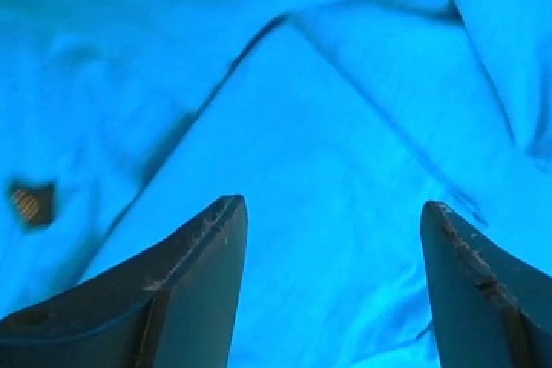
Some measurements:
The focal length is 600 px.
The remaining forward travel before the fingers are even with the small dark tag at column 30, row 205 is 1.4 in.
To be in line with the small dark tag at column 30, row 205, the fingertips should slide 4.3 in left.
